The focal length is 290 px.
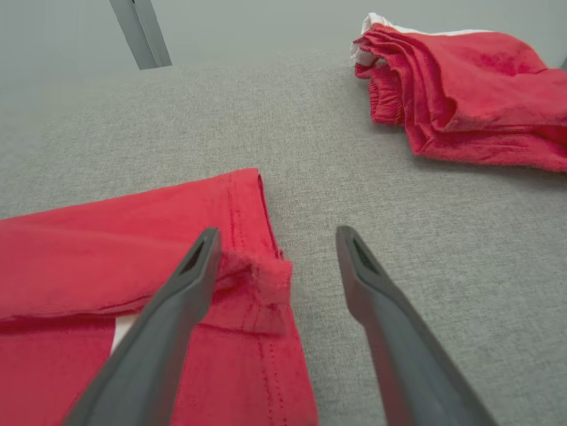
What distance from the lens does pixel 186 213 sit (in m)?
0.169

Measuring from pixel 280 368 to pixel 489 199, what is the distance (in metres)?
0.156

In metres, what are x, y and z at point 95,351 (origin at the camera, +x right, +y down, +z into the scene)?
(-0.088, 0.065, 0.130)

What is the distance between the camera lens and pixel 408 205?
0.178m

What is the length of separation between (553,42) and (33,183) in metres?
1.016

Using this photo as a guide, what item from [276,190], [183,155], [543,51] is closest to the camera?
[276,190]

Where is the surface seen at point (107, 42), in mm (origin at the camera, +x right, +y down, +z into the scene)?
(-356, -345, 557)

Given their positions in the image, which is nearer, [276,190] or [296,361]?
[296,361]

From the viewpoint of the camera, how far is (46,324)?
0.136 meters

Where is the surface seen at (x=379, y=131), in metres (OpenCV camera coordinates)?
(0.071, -0.060, 0.220)

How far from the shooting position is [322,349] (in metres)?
0.133

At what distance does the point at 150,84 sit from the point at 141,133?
0.318 feet

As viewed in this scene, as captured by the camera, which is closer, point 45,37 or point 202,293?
point 202,293

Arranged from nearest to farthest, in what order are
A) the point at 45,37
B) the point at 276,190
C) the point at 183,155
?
1. the point at 276,190
2. the point at 183,155
3. the point at 45,37

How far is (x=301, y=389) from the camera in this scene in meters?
0.122

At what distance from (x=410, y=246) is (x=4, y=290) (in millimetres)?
214

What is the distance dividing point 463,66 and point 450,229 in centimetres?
10.7

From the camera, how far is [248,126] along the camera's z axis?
9.05 inches

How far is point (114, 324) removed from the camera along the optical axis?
13.6 cm

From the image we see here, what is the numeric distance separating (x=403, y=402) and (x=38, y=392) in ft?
0.509

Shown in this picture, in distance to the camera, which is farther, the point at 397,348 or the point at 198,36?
the point at 198,36

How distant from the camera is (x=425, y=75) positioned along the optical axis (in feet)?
0.589

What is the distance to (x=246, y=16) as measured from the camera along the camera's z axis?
55.0cm
